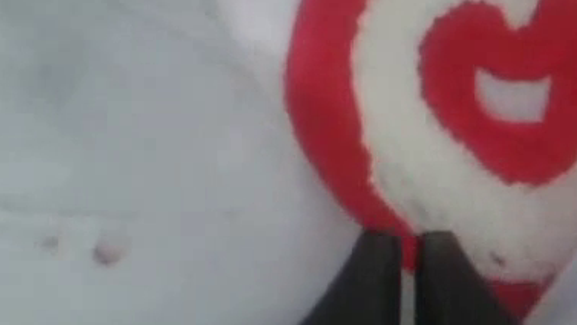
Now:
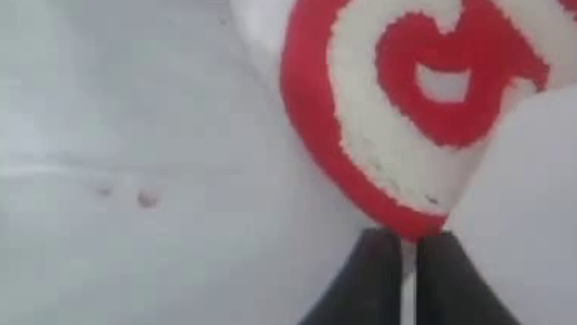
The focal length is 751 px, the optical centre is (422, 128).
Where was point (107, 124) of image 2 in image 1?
[57, 151]
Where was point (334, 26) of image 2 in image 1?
[361, 19]
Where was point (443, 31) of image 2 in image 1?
[513, 25]
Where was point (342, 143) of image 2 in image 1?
[372, 179]
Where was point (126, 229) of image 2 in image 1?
[79, 293]
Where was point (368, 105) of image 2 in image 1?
[407, 128]
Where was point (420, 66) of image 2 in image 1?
[481, 74]
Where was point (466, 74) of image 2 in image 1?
[544, 84]
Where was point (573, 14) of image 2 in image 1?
out of view
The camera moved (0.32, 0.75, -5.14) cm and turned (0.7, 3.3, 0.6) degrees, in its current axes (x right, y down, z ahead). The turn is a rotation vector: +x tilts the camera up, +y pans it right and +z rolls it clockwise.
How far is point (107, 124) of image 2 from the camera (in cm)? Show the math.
Match in image 1: (57, 151)
Lens distortion: small
Without the rotation = (57, 151) rotated by (-0.7, -3.3, -0.6) degrees = (2, 165)
Parallax in x = 2 - 107 = -105 px
Pixels from centre = 2 - 422 = -420 px
Depth = (focal length · move right - pixels from centre · move ahead) / parallax = (751 · 0.32 - (-420) · (-5.14)) / (-105) = (240.32 - 2158.8) / (-105) = -1918.48 / (-105) = 18.3 cm
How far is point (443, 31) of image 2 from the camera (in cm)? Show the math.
Match in image 1: (513, 25)
Lens distortion: small
Without the rotation = (513, 25) rotated by (-0.7, -3.3, -0.6) degrees = (468, 34)
Parallax in x = 468 - 443 = 25 px
Pixels from centre = 468 - 422 = 46 px
Depth = (focal length · move right - pixels from centre · move ahead) / parallax = (751 · 0.32 - 46 · (-5.14)) / 25 = (240.32 - (-236.44)) / 25 = 476.76 / 25 = 19.1 cm
